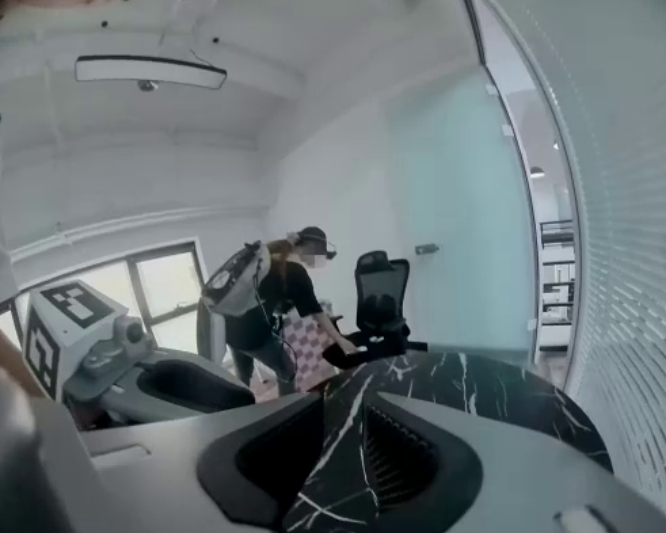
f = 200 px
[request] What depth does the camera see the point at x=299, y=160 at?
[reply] About 97.4 inches
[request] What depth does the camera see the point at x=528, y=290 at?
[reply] About 44.9 inches
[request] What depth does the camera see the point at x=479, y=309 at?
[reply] About 55.0 inches
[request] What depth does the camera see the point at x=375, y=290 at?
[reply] About 66.3 inches
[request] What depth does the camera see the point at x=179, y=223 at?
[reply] About 98.0 inches
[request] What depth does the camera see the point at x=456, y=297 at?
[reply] About 59.6 inches
